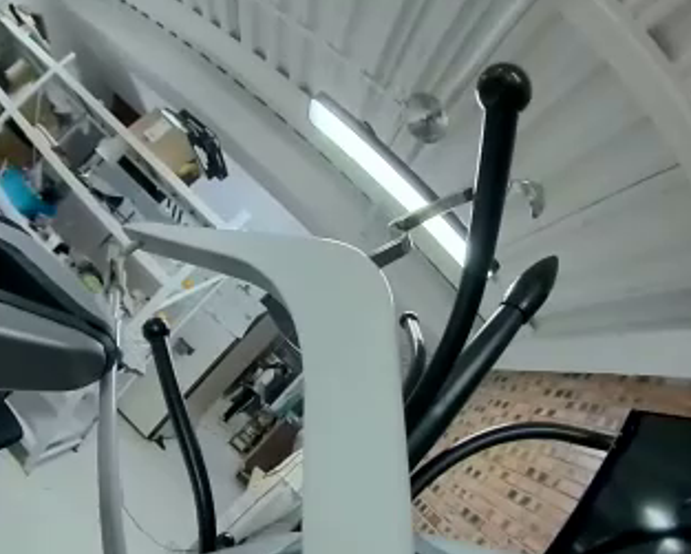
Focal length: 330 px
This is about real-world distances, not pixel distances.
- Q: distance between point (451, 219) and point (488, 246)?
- 136.6 centimeters
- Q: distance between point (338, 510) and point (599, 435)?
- 22.6 centimeters
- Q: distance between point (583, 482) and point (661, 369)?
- 55.1 centimeters
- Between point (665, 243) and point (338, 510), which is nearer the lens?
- point (338, 510)
